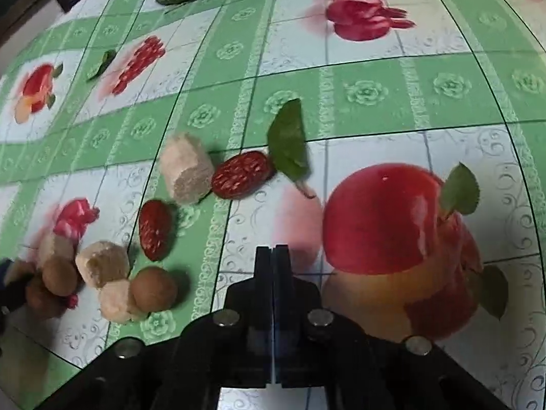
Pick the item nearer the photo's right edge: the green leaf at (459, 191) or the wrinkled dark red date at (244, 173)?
the green leaf
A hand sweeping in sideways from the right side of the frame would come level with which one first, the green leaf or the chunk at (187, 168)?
the green leaf
